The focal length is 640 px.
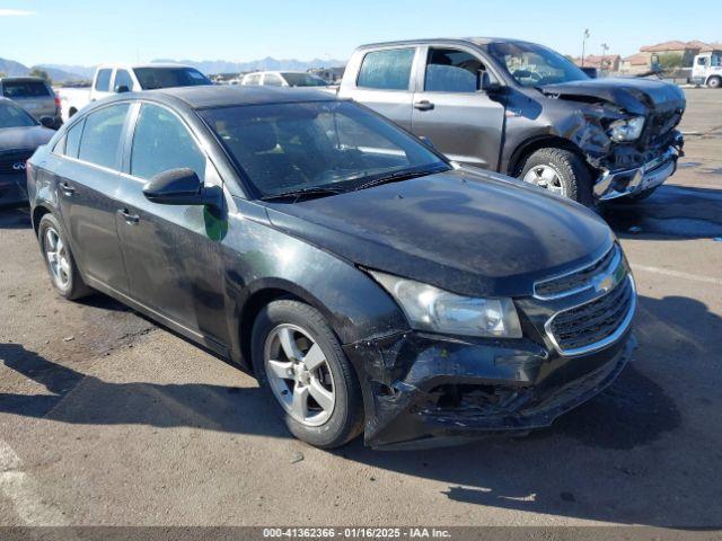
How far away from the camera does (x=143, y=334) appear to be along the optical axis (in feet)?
15.2

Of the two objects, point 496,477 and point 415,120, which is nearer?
point 496,477

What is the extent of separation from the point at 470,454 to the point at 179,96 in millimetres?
2746

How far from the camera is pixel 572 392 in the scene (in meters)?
2.84

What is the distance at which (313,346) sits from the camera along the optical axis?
3002 millimetres

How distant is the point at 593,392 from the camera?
2.91m

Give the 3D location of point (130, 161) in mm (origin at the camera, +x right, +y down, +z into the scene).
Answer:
(-1487, -702, 4121)

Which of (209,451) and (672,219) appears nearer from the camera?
(209,451)

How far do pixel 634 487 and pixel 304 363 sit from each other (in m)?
1.58

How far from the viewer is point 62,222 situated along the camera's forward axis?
4.84m

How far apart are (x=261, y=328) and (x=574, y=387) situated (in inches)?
59.8

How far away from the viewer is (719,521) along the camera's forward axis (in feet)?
8.48

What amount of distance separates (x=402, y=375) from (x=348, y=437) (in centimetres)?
52

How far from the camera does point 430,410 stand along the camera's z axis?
8.78 ft

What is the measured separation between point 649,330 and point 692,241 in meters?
2.48

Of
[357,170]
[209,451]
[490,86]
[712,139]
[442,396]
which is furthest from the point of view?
[712,139]

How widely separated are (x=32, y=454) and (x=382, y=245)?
2094 millimetres

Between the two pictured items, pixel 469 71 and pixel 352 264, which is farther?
pixel 469 71

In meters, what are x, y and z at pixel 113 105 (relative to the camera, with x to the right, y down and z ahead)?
(-1.74, -1.16, 4.48)

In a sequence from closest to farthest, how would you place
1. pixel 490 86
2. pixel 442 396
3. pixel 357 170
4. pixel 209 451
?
pixel 442 396
pixel 209 451
pixel 357 170
pixel 490 86

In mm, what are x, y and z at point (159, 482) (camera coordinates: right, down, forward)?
(-944, 997, 2996)

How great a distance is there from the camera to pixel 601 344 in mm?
2895

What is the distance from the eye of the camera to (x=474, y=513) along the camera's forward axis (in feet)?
8.88
